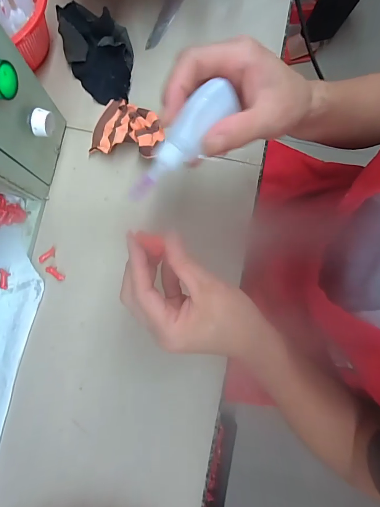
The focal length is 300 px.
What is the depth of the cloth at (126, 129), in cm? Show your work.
Edges: (92, 133), (164, 133)
True size ≈ 8.5 cm
Apparent size = 164 − 92 = 72 px
Distance from the camera = focal length × true size ÷ apparent size = 300 × 8.5 ÷ 72 = 35.4 cm
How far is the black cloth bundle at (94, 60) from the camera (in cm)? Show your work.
Edges: (77, 2), (104, 106)
True size ≈ 13.1 cm
Apparent size = √((104 − 77)² + (106 − 2)²) = 107 px
Distance from the camera = focal length × true size ÷ apparent size = 300 × 13.1 ÷ 107 = 36.7 cm
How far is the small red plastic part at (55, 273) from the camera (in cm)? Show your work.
Edges: (46, 266), (64, 279)
True size ≈ 2.5 cm
Apparent size = √((64 − 46)² + (279 − 266)²) = 22 px
Distance from the camera = focal length × true size ÷ apparent size = 300 × 2.5 ÷ 22 = 34.1 cm
